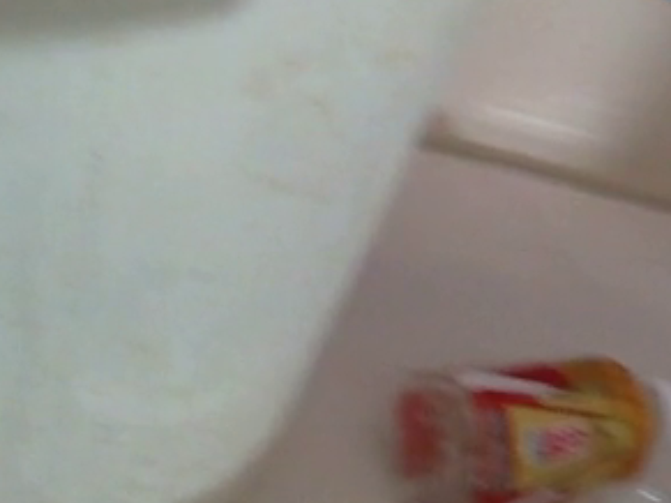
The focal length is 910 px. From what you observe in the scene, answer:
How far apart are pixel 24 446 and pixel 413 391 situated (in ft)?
0.535

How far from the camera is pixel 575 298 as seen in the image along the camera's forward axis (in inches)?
19.44

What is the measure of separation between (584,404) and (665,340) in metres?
0.168

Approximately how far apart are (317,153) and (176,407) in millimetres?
86

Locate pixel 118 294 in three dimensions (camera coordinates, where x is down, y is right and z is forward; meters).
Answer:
(0.009, -0.046, 0.203)

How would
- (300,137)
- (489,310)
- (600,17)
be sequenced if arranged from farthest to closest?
(600,17) → (489,310) → (300,137)

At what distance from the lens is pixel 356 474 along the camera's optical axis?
36.6 centimetres

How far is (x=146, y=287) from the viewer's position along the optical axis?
205mm

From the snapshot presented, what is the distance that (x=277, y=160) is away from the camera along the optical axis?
0.640ft

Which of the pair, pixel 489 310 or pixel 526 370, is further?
pixel 489 310

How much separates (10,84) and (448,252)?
359 millimetres

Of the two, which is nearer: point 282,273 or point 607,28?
point 282,273

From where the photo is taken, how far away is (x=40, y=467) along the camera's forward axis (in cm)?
24.0

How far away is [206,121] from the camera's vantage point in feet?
0.578

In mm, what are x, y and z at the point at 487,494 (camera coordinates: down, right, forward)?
(87, 55, 320)

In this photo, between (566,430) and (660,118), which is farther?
(660,118)

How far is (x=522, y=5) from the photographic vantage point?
1.810ft

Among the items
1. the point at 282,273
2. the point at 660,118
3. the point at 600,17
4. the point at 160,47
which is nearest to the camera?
the point at 160,47

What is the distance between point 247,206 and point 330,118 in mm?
26

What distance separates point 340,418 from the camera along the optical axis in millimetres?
386

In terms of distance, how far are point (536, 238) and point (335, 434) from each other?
0.209 meters

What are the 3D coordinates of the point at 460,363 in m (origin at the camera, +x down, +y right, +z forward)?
(0.053, 0.060, 0.430)

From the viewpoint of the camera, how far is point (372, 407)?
0.396 meters
